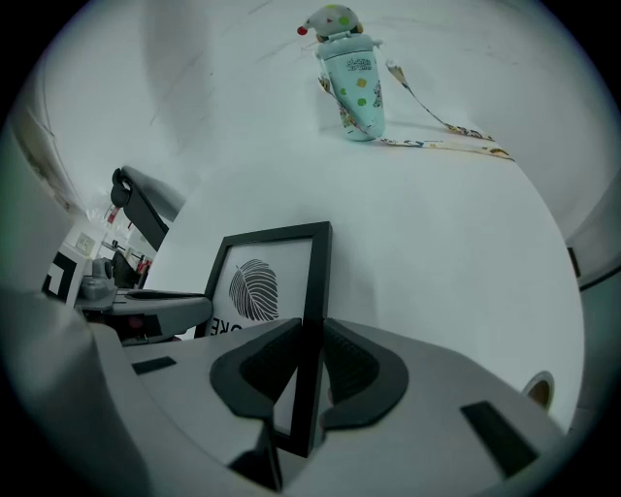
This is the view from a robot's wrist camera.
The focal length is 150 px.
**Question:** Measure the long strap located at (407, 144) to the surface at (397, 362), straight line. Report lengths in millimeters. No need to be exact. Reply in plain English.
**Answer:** They're about 274 mm apart.

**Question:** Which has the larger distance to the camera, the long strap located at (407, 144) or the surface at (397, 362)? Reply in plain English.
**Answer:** The more distant is the long strap located at (407, 144).

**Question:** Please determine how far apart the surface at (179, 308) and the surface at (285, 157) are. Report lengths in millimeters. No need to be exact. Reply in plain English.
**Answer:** 311 mm or so.

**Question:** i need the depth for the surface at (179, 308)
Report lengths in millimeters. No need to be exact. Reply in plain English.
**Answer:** Somewhere near 99 mm.

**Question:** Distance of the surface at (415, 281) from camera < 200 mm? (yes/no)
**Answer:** yes

